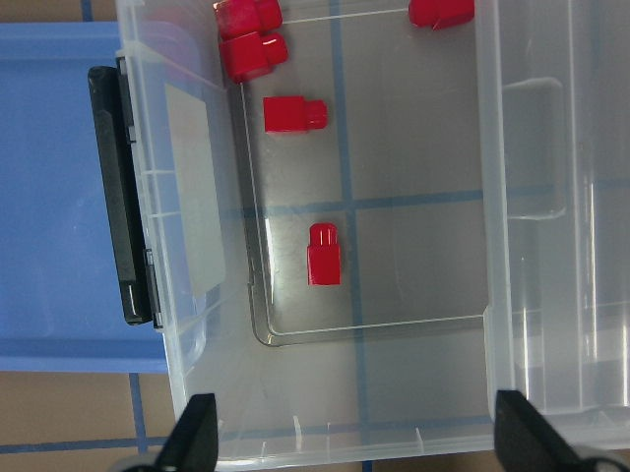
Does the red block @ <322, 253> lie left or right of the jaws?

Left.

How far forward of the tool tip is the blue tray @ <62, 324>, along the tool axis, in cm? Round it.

~31 cm.

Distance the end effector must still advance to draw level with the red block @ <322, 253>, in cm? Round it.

~27 cm.

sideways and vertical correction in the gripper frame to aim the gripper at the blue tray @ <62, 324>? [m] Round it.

0.28 m to the left, then 0.07 m down.

